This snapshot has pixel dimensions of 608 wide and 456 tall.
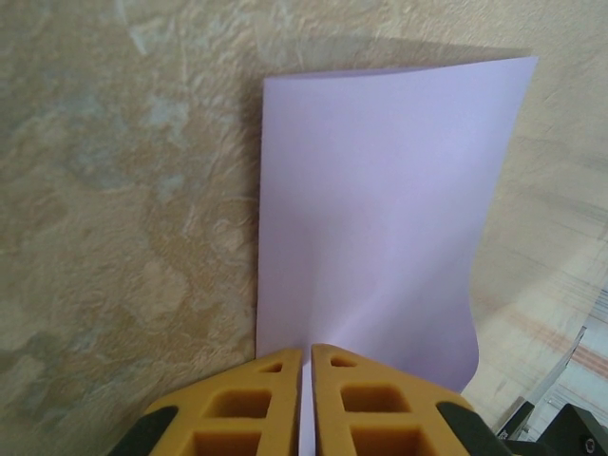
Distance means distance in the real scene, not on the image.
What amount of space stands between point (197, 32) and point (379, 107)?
0.126 ft

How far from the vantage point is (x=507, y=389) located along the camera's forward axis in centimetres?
32.7

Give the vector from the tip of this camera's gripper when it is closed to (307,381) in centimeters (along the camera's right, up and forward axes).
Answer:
(0.1, -0.8, 0.5)

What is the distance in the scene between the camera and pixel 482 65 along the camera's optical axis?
0.090m

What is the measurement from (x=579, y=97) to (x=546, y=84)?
0.038 m

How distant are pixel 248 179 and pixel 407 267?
0.216 feet

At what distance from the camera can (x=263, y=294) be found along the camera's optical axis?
0.075 m

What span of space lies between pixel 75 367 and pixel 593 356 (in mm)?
755

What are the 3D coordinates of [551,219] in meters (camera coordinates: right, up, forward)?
(0.133, 0.003, 0.195)

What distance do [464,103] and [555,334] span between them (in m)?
0.400

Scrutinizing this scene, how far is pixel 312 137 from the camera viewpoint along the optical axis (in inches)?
2.57

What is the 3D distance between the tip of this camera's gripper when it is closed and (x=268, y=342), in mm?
16

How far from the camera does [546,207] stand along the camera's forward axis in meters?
0.181

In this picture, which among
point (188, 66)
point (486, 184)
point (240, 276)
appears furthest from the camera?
point (486, 184)

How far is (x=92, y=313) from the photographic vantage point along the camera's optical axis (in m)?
0.054

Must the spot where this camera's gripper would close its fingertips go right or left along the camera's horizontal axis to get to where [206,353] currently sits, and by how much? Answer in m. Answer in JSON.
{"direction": "left", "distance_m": 0.019}

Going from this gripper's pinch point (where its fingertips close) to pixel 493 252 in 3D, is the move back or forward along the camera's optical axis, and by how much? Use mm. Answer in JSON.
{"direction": "forward", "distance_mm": 63}

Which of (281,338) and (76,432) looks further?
(281,338)

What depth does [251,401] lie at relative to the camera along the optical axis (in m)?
0.072

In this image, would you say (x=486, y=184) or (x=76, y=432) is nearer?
(x=76, y=432)

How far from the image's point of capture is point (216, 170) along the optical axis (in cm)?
5.8

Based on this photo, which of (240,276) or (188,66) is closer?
(188,66)

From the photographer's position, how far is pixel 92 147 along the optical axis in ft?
0.150

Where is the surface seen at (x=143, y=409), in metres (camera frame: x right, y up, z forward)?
(-0.029, -0.034, 0.068)

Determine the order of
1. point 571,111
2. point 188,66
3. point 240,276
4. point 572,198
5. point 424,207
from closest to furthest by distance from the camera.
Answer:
1. point 188,66
2. point 240,276
3. point 424,207
4. point 571,111
5. point 572,198

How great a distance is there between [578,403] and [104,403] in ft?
2.617

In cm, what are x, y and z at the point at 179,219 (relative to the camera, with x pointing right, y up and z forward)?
(-1.9, 0.1, 5.7)
